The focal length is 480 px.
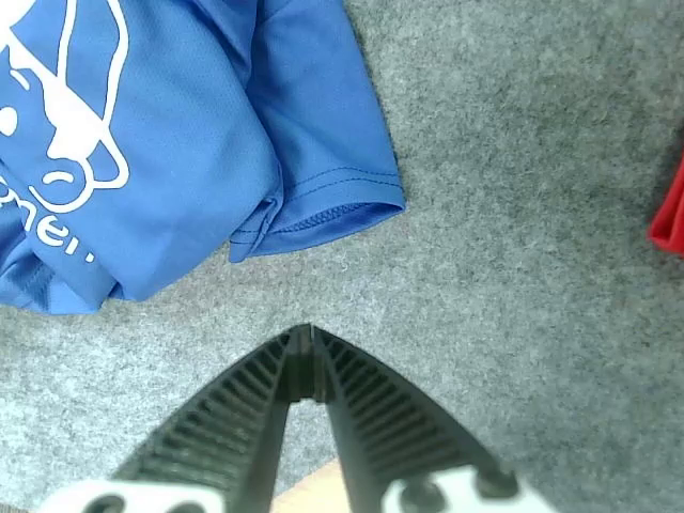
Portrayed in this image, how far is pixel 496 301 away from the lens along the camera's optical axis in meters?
0.23

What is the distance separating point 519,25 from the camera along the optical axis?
0.21m

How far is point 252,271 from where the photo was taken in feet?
0.79

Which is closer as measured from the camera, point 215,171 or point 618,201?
point 215,171

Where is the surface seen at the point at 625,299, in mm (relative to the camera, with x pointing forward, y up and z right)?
(232, -20, 137)

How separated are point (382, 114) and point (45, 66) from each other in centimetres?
13.5

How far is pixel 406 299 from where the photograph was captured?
236mm

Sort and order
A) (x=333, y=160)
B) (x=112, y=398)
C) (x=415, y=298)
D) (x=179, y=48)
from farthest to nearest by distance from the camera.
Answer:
1. (x=112, y=398)
2. (x=415, y=298)
3. (x=333, y=160)
4. (x=179, y=48)

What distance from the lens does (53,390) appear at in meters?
0.26

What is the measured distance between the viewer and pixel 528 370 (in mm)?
240

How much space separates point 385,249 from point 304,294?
1.82 inches

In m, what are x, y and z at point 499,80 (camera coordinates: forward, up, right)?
(0.217, 0.080, 0.071)

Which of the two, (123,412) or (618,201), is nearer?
(618,201)

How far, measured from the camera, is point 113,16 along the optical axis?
17.2 centimetres

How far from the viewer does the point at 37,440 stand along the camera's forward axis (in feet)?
0.87

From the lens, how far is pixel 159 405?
25.8 cm

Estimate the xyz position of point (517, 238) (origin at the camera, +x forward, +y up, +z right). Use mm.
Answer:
(230, 9, 84)

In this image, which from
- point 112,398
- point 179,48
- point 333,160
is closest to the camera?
point 179,48

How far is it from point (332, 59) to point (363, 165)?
4.8 cm

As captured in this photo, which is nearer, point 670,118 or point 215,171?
point 215,171

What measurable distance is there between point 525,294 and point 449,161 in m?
0.07

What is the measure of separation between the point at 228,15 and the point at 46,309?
16.5 cm

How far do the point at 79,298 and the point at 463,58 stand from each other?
0.697 ft
